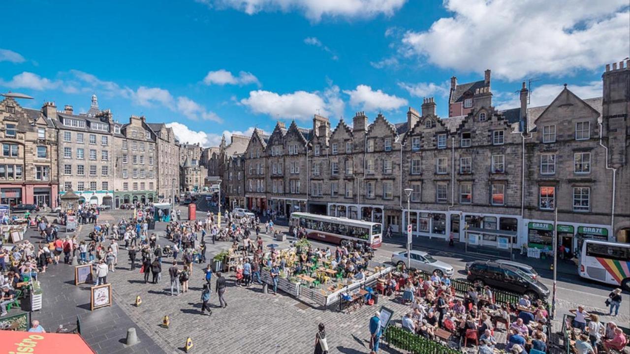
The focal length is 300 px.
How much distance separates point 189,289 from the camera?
1780cm

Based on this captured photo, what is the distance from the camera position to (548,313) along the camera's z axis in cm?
1408

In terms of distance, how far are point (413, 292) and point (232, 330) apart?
9.67 meters

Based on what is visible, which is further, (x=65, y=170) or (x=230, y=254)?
(x=65, y=170)

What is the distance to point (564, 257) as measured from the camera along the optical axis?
2698cm

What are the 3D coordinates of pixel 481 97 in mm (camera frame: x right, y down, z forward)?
(17635, -8439, 32250)

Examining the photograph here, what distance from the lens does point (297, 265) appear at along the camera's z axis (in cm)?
2125

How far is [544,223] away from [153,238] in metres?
34.9

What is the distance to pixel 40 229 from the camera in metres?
28.5

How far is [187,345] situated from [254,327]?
2944mm

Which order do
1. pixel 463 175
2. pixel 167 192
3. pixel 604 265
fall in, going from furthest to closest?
pixel 167 192, pixel 463 175, pixel 604 265

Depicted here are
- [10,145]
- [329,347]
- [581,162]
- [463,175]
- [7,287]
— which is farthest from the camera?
[10,145]

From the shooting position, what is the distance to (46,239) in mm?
27469

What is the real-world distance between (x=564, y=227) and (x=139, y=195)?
67726mm

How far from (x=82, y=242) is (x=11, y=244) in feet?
32.6

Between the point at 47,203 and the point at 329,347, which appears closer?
the point at 329,347

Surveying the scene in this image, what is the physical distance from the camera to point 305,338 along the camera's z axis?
501 inches

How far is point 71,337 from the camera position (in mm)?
6402

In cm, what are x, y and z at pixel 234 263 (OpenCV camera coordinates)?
(-561, 602, 2119)

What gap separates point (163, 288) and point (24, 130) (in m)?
47.2

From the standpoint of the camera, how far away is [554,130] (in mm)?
28094

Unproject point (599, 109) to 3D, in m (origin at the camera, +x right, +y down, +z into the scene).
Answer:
(26.13, -6.22, 27.92)

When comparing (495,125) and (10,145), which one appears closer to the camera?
(495,125)
